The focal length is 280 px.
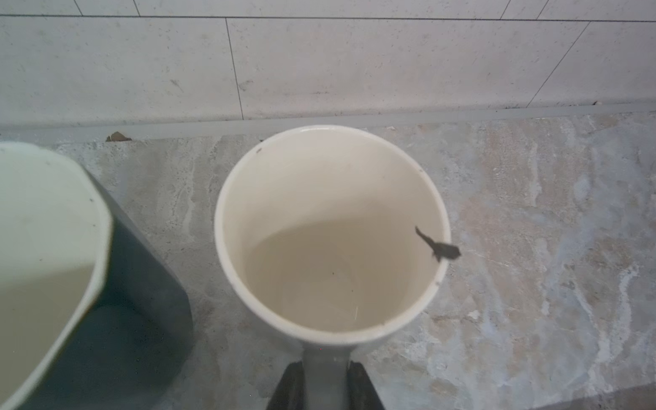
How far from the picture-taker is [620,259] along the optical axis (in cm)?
22.6

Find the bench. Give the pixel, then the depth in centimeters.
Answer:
(546, 230), 23.4 centimeters

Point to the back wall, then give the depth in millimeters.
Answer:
[327,55], 256 millimeters

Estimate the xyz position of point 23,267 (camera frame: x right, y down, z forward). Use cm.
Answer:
(-12.7, 2.4, 11.5)

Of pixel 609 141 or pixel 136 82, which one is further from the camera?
pixel 609 141

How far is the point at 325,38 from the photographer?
245 millimetres

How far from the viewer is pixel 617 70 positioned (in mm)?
331

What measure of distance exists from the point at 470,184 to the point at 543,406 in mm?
153

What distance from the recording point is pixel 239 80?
260mm

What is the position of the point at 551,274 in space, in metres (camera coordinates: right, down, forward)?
(0.167, 0.049, 0.213)

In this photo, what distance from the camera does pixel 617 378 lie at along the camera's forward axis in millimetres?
180

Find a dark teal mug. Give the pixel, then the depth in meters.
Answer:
(128, 316), 0.084 meters

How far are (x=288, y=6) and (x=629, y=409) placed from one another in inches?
13.34

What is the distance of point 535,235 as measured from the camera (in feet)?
0.752

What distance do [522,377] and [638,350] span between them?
3.55 inches

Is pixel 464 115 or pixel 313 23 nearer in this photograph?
pixel 313 23

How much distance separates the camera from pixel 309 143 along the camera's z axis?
0.120 m

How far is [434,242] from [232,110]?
0.245m

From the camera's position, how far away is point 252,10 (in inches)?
8.60

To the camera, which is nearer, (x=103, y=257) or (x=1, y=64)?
(x=103, y=257)
